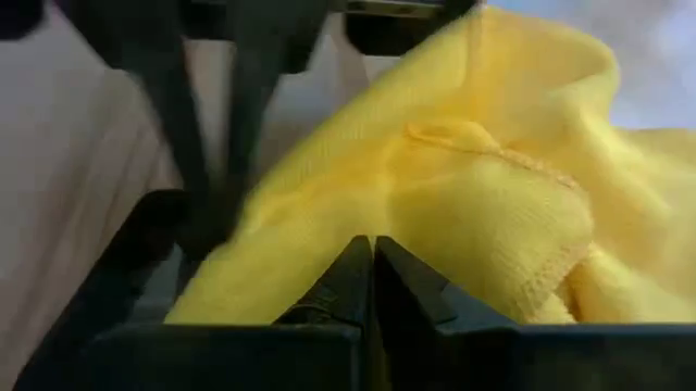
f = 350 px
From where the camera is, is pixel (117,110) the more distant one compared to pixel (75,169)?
yes
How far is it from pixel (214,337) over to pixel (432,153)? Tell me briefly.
Just about 112 millimeters.
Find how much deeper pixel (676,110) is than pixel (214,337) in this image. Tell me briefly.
Something like 156 millimeters.
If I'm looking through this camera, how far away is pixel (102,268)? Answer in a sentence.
That's 116 millimeters.
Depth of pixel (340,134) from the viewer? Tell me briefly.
121 millimeters, roughly.
